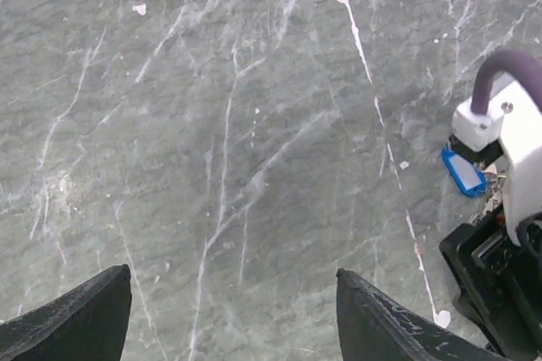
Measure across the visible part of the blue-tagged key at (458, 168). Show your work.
Physical size ≈ 4.6 cm
Edge pixels: (442, 152), (483, 193)
Size in pixels = sqrt((483 - 442)^2 + (193 - 152)^2) = 58 px
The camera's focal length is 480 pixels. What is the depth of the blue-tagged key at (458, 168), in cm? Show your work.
Distance from the camera = focal length * physical size / size in pixels = 480 * 4.6 / 58 = 38.1 cm
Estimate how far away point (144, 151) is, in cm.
38.2
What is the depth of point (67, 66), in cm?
39.4
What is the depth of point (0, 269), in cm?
35.5
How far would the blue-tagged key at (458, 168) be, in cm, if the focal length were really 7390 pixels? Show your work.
Distance from the camera = focal length * physical size / size in pixels = 7390 * 4.6 / 58 = 586.1 cm
